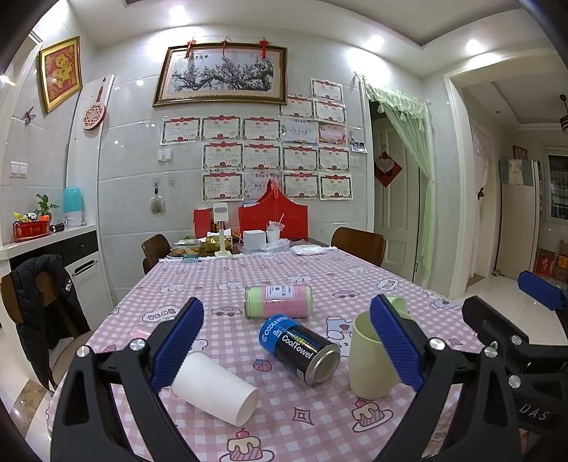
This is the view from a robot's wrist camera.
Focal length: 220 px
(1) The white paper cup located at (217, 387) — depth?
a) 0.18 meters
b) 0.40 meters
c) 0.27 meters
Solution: a
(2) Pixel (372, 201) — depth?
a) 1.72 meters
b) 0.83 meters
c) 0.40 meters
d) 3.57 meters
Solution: a
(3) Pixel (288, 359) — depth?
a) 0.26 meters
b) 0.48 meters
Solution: a
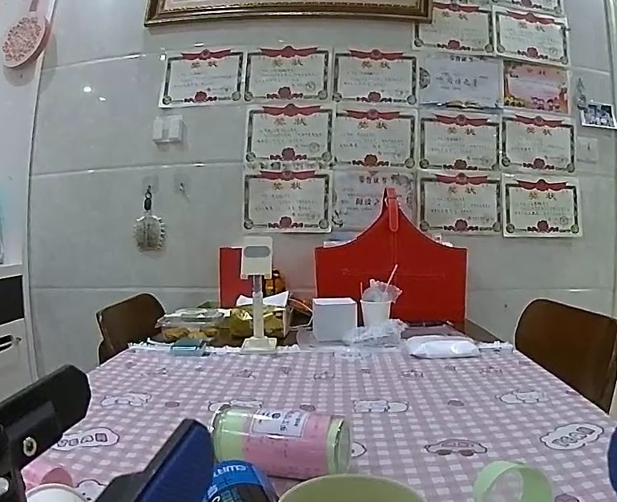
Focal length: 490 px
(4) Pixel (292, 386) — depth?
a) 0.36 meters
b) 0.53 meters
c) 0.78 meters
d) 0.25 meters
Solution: c
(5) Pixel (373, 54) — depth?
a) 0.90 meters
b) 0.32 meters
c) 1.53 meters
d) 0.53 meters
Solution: c
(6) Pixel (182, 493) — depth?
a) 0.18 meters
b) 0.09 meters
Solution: b
